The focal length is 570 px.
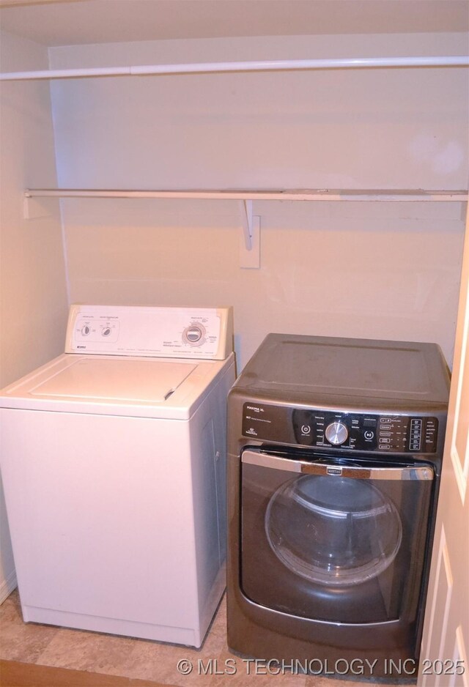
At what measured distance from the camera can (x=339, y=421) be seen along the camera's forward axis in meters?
1.58

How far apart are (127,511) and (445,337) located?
53.1 inches

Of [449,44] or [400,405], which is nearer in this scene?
[400,405]

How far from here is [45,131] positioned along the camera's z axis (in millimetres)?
2275

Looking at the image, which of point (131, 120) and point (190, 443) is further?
point (131, 120)

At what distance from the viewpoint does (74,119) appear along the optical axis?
2.32 meters

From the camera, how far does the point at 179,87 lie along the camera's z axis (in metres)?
2.20

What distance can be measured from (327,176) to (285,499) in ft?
3.96

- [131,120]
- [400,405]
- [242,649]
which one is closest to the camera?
[400,405]

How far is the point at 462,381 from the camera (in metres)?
1.17

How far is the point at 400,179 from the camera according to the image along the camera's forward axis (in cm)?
212

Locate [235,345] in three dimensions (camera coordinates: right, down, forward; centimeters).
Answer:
(0, 1, 243)

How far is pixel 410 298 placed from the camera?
2.21 meters

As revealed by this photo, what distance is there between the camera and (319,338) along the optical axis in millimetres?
2182

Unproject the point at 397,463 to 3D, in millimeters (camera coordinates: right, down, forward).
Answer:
(450, 333, 1583)

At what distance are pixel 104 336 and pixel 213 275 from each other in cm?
51

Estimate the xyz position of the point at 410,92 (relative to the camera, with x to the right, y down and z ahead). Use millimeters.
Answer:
(625, -891, 2035)

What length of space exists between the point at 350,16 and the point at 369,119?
0.39m

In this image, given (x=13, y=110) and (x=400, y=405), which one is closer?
(x=400, y=405)

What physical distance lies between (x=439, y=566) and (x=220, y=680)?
903mm

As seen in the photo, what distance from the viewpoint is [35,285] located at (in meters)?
2.26

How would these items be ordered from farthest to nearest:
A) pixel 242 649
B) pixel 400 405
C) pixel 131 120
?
pixel 131 120
pixel 242 649
pixel 400 405

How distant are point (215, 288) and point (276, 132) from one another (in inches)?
25.9
